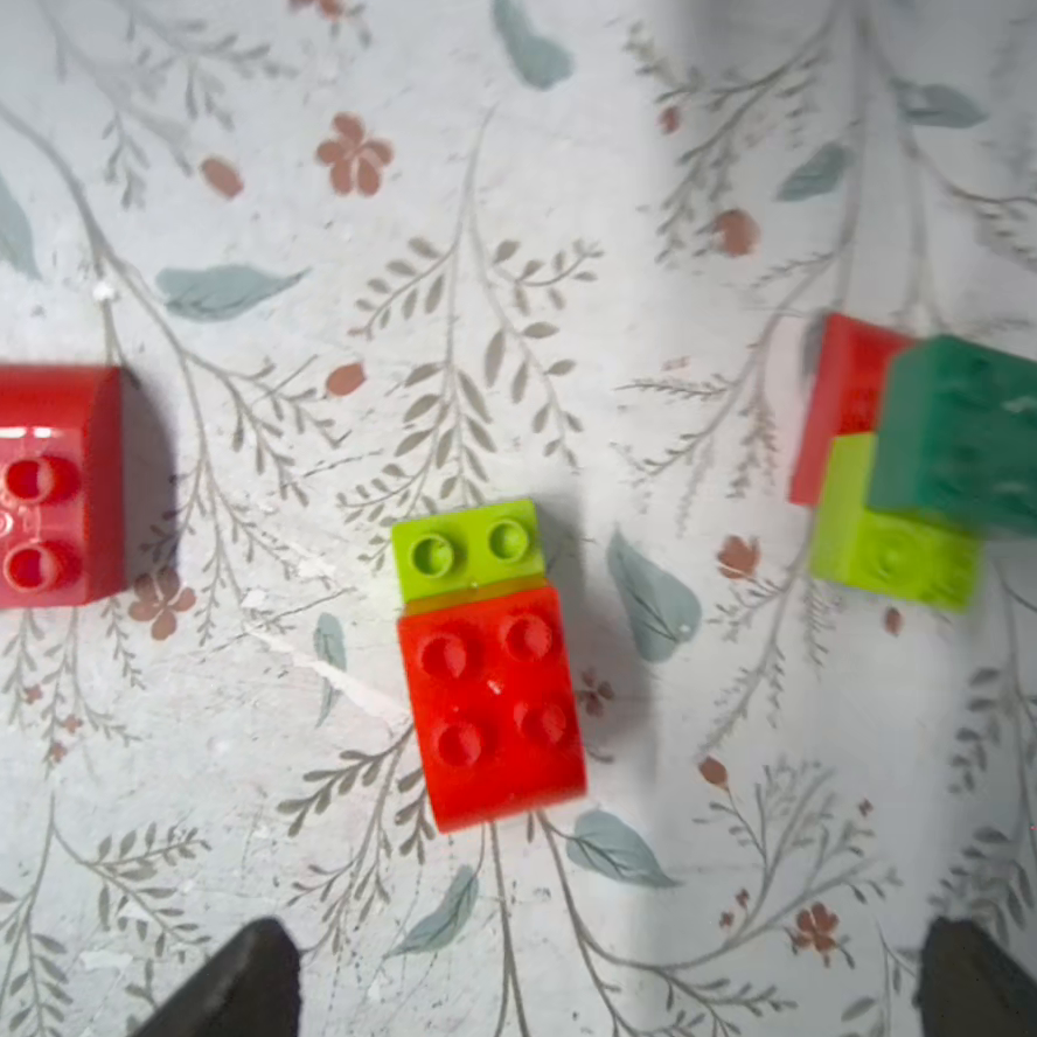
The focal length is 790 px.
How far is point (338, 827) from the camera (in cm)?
18.6
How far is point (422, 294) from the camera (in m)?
0.18
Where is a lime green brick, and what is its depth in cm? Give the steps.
Location: (883, 552)
Opposite edges: (820, 500), (975, 537)
Apparent size = sqrt((975 - 820)^2 + (537 - 500)^2) = 159 px
True size ≈ 3.4 cm
Distance = focal length * true size / apparent size = 790 * 3.4 / 159 = 16.9 cm
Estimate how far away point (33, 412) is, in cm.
15.5
